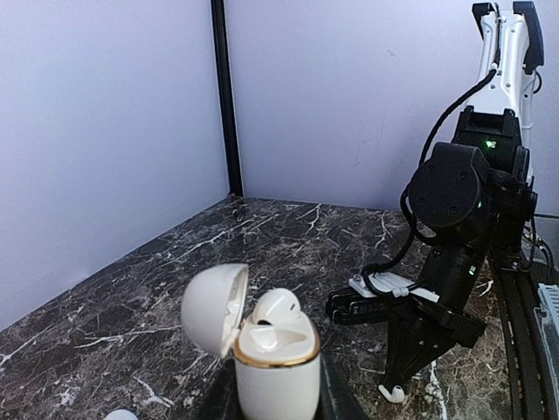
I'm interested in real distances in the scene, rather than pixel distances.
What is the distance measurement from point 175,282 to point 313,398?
473 millimetres

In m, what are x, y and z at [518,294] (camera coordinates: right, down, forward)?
(0.381, 0.129, 0.343)

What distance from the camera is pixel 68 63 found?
1.477ft

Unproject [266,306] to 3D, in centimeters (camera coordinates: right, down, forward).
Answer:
(-0.2, 3.1, 9.3)

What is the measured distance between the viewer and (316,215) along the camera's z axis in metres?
0.721

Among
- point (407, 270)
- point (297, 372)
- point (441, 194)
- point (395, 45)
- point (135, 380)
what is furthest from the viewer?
point (395, 45)

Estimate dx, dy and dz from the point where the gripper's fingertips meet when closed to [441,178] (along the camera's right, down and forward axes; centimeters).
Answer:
(12.3, -7.8, 10.5)

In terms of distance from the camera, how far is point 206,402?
0.064m

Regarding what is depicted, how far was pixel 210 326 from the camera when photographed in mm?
66

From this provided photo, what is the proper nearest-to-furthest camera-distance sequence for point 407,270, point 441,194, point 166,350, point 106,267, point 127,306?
1. point 441,194
2. point 166,350
3. point 127,306
4. point 407,270
5. point 106,267

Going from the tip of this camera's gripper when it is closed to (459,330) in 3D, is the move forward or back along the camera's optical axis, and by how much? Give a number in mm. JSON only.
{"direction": "forward", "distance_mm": 113}

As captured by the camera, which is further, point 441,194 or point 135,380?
point 135,380

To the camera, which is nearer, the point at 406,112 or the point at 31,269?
the point at 31,269

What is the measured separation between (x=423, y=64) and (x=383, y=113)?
6.54 inches

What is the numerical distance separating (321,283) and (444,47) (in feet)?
2.025

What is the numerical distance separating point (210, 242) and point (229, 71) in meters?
0.565

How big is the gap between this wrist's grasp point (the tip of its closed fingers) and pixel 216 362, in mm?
271

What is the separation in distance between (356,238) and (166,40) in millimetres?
675

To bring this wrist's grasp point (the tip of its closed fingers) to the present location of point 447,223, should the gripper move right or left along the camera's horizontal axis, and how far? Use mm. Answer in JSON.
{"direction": "right", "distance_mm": 119}

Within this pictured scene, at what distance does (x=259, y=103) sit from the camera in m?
0.867

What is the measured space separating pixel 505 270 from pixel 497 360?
8.15 inches

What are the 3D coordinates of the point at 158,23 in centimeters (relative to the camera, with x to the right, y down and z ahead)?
(-29.3, -48.2, 62.7)

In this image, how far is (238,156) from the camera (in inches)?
37.89

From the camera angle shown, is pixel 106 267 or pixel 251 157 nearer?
pixel 106 267

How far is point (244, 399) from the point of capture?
0.211 feet

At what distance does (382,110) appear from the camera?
2.307ft

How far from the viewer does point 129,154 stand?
63.1cm
